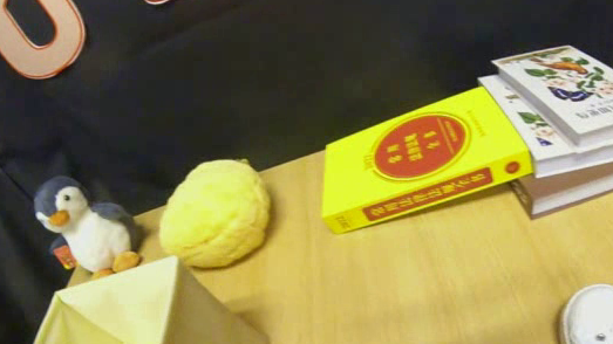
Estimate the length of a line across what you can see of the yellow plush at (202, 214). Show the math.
Real span ≈ 14.3 cm
Edge pixels: (163, 214), (270, 214)
Span in pixels = 270 − 163 = 107 px
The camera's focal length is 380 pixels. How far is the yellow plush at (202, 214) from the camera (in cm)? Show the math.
Distance from the camera = focal length × real span / span in pixels = 380 × 14.3 / 107 = 50.8 cm
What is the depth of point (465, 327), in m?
0.330
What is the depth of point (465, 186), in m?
0.412
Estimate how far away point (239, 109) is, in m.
0.700
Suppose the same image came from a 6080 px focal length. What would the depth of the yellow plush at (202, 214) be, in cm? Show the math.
Distance from the camera = focal length × real span / span in pixels = 6080 × 14.3 / 107 = 812.6 cm
